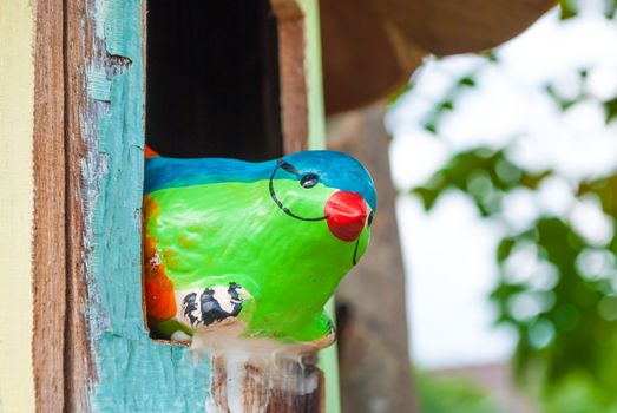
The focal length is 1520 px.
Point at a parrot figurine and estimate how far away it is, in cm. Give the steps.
Location: (251, 242)
Edges: (145, 270), (374, 211)
Size in the image = sqrt((374 - 145)^2 + (270 - 211)^2) = 236 px
True size: about 9.5 cm
Depth = focal length * true size / size in the image = 1520 * 9.5 / 236 = 61.2 cm
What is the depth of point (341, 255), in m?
0.616
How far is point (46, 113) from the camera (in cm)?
58.9
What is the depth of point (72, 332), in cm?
57.5
